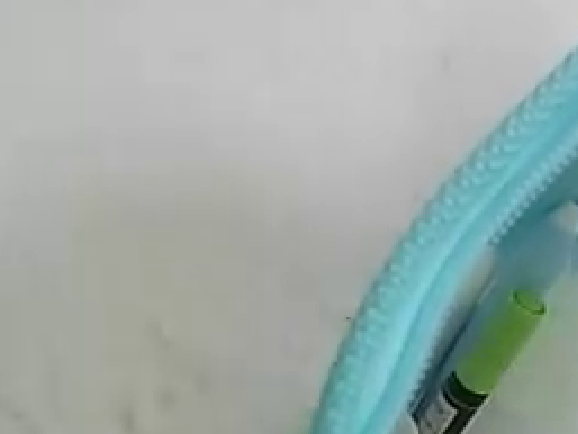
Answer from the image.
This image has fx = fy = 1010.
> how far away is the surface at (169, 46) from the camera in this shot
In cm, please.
39.7
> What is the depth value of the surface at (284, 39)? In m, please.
0.392
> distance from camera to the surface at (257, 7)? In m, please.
0.400
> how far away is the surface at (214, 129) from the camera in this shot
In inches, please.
14.9
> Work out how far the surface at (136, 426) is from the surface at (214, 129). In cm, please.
11.3
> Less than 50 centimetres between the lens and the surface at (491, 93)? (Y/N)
Y.
